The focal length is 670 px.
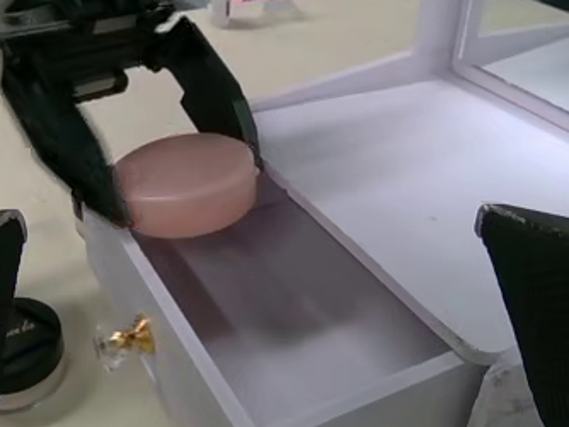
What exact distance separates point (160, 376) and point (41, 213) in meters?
0.236

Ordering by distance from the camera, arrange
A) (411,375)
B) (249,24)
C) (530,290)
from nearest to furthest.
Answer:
(530,290) → (411,375) → (249,24)

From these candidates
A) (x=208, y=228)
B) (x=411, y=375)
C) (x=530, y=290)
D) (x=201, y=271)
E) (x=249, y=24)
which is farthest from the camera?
(x=249, y=24)

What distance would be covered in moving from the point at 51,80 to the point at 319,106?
0.118 metres

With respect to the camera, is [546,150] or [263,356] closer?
[263,356]

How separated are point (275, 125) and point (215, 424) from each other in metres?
0.139

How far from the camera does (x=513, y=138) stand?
28.9cm

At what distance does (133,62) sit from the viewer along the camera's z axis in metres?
0.274

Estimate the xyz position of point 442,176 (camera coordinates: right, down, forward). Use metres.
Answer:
(0.058, -0.015, 0.260)

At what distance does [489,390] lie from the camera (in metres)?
0.187

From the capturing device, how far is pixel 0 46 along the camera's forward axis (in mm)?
240

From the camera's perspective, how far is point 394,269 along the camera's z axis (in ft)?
0.695

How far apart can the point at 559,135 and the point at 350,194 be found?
0.108 metres

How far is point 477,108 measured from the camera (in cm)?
31.1

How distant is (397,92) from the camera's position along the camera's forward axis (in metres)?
0.321

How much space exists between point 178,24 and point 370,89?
0.322 ft

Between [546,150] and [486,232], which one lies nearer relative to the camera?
[486,232]

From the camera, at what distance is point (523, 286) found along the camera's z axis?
0.317 ft

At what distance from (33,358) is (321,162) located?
158 millimetres

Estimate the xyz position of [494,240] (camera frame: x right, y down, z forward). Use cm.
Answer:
(3.1, 0.4, 10.5)

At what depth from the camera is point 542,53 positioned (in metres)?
0.359

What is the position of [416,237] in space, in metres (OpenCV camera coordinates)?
(0.042, 0.007, 0.226)

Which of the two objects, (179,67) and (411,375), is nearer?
(411,375)
